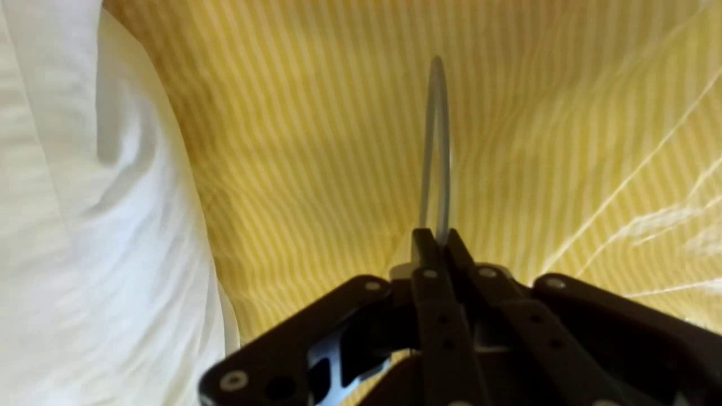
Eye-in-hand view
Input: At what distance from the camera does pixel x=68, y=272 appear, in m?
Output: The camera is 0.137 m from pixel x=68, y=272.
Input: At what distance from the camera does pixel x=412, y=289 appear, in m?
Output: The camera is 0.121 m from pixel x=412, y=289.
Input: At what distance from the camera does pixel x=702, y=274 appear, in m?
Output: The camera is 0.302 m from pixel x=702, y=274.
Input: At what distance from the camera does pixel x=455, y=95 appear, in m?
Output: The camera is 0.224 m from pixel x=455, y=95.
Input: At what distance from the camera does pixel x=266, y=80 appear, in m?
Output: The camera is 0.225 m from pixel x=266, y=80.
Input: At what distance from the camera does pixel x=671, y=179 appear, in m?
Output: The camera is 0.228 m from pixel x=671, y=179.
